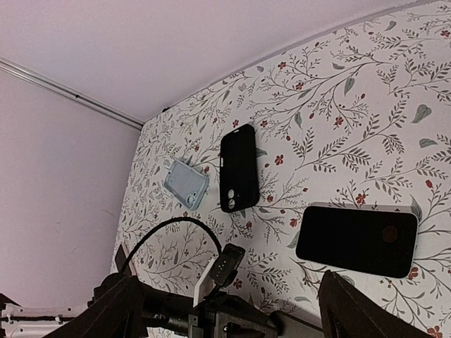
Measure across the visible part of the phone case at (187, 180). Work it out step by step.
True size ≈ 7.4 cm
Edges: (177, 198), (194, 169)
Apparent size = √((194 − 177)² + (198 − 169)²) = 34 px
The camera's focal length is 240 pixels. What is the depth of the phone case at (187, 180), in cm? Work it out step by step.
Distance = focal length × true size ÷ apparent size = 240 × 7.4 ÷ 34 = 52.2 cm
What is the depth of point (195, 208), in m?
0.466
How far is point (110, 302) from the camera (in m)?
0.069
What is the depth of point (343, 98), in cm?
30.8
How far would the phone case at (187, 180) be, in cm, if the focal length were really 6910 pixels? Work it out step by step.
Distance = focal length × true size ÷ apparent size = 6910 × 7.4 ÷ 34 = 1503.9 cm
